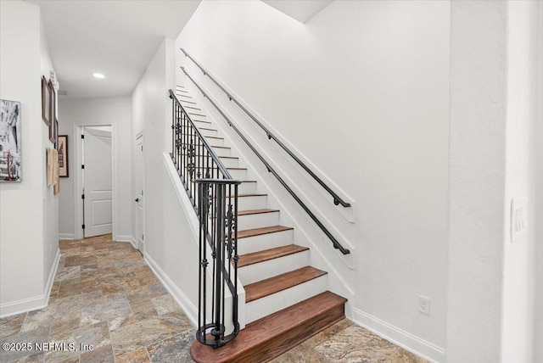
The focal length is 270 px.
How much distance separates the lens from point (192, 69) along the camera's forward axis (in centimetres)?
567

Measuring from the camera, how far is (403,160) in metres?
2.01

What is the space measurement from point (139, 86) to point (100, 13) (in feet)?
6.55

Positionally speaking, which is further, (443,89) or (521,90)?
(443,89)

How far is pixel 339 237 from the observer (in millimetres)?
2486

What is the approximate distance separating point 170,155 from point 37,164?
3.99 ft

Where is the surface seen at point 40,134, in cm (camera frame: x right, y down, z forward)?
(-221, -45, 263)

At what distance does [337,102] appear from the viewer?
2.50 metres

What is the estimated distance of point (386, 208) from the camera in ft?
6.98

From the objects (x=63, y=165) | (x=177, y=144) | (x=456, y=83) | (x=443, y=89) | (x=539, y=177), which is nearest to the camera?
(x=456, y=83)

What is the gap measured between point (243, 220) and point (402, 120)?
1.75 metres

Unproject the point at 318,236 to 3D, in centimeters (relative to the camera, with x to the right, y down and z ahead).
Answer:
(46, 54, 271)

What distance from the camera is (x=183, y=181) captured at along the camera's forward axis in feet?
9.44

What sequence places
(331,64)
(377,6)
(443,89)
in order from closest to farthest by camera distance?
(443,89) < (377,6) < (331,64)

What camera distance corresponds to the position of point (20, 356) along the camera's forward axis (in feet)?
6.29

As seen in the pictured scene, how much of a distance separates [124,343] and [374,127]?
2530 mm

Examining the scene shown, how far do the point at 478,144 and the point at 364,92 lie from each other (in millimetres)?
1666

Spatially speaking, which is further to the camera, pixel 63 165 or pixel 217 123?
pixel 63 165

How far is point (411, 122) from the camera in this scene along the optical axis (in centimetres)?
195

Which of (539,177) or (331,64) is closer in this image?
(539,177)

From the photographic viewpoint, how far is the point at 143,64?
158 inches

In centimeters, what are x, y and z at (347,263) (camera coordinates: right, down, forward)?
(67, 72, 243)

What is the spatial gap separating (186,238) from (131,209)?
353 centimetres
